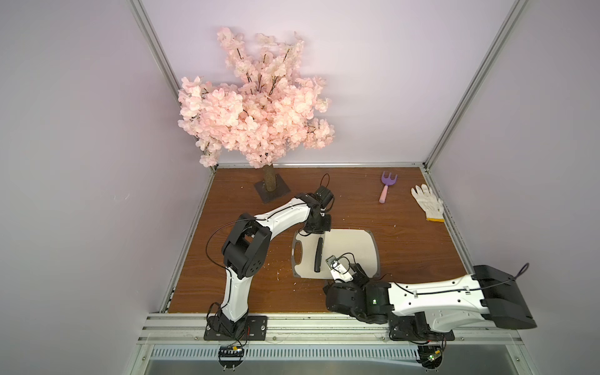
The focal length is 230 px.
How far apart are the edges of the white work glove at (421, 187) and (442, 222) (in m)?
0.196
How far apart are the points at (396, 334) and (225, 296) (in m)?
0.553
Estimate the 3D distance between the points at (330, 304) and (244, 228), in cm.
28.7
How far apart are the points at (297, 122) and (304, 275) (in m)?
0.556
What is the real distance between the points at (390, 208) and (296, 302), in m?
0.579
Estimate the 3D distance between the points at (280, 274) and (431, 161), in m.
0.963
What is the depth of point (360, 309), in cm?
55.2
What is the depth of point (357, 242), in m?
0.946
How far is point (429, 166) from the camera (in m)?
1.242
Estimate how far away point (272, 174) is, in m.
1.026
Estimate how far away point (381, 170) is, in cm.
121.0
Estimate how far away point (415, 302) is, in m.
0.485
